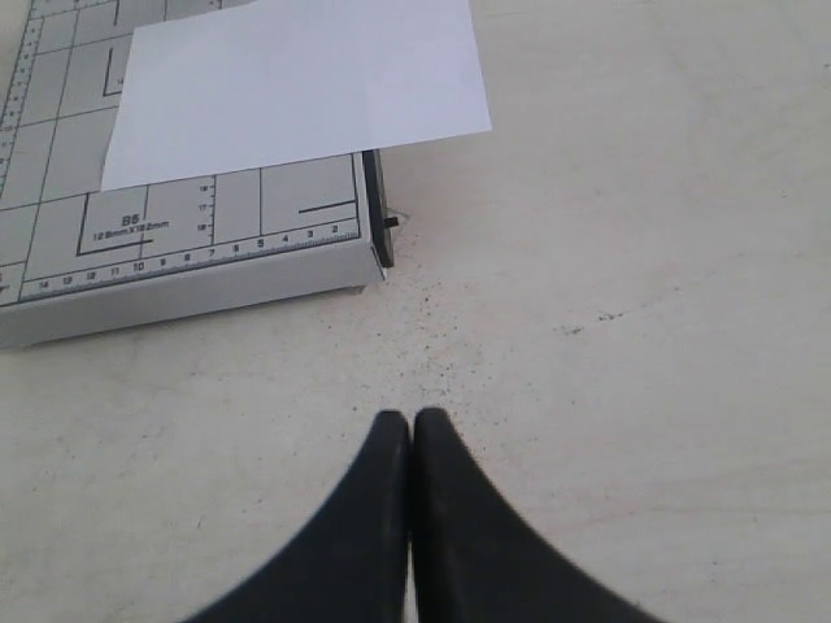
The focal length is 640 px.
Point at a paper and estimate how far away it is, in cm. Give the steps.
Pixel: (264, 83)
Edges: (121, 104), (475, 50)
Apparent size = sqrt((475 - 121)**2 + (104 - 50)**2) = 358 px
True size ~ 16.5 cm
Depth = focal length * true size / apparent size = 640 * 16.5 / 358 = 29.5 cm
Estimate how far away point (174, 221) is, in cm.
26.1
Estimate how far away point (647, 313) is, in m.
0.247
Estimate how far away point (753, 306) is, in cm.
24.1
